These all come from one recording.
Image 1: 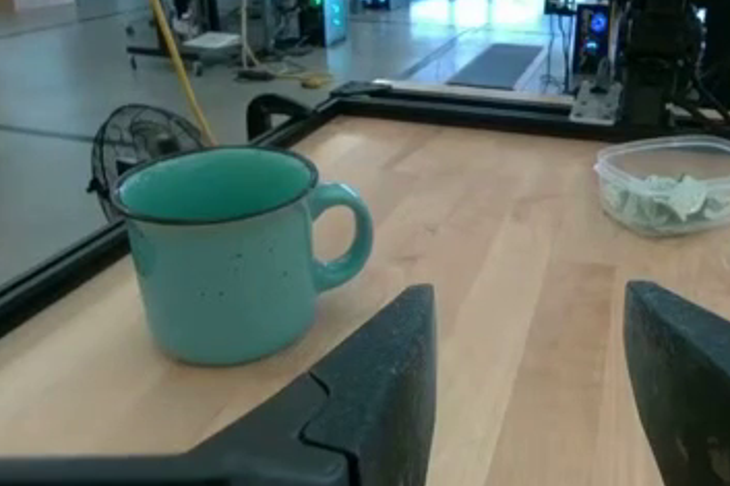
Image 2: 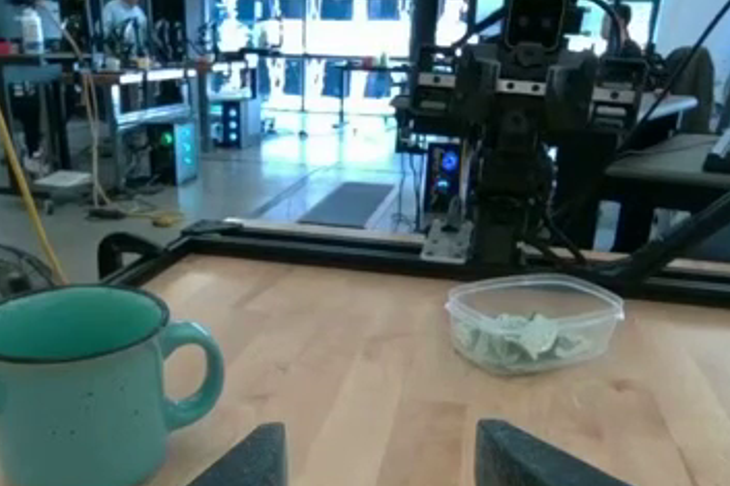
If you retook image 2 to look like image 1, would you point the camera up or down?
Down
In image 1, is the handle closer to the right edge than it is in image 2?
Yes
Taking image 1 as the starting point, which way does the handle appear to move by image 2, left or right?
Left
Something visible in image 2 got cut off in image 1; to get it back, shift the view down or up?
Up
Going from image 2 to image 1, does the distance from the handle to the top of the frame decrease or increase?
Decrease
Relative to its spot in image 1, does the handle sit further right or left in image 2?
Left
